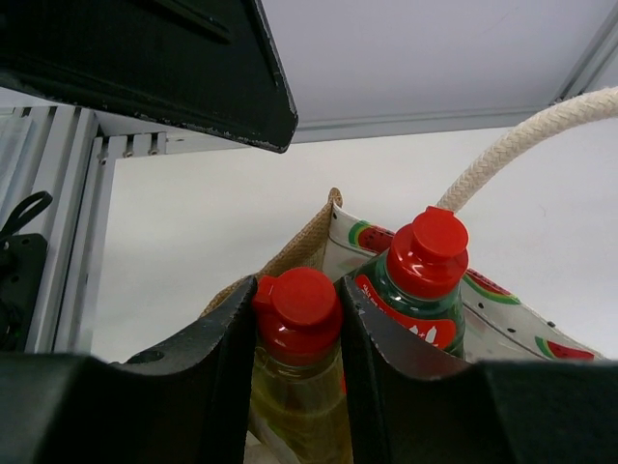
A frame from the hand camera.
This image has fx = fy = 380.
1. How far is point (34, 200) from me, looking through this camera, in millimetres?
~320 mm.
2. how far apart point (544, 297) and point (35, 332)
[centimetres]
~45.3 cm.
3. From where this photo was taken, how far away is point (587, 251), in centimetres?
~39.6 cm.
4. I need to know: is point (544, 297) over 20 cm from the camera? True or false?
True.
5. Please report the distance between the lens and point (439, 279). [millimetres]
~140 mm.
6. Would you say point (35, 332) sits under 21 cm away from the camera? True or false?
False.
